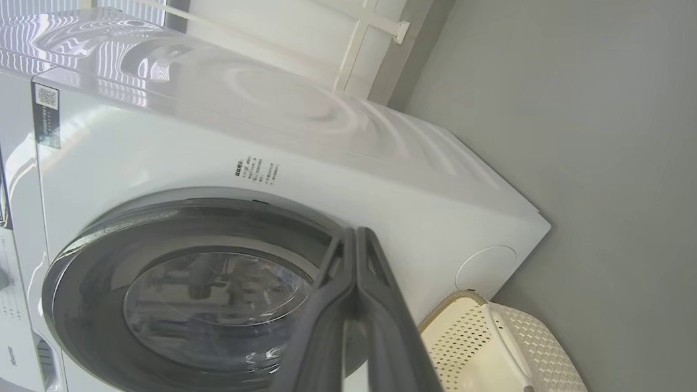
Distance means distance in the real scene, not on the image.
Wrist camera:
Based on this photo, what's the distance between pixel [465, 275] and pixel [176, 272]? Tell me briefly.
Roughly 45 cm.
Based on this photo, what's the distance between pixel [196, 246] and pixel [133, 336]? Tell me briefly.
Roughly 22 cm.
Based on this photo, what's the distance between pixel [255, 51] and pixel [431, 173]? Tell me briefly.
Roughly 98 cm.
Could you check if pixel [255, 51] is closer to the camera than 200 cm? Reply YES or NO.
YES
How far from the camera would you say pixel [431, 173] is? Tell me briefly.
Maybe 51 cm.
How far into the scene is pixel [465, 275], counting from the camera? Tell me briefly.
Maybe 54 cm.
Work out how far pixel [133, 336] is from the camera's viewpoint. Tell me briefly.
Depth: 49 cm.
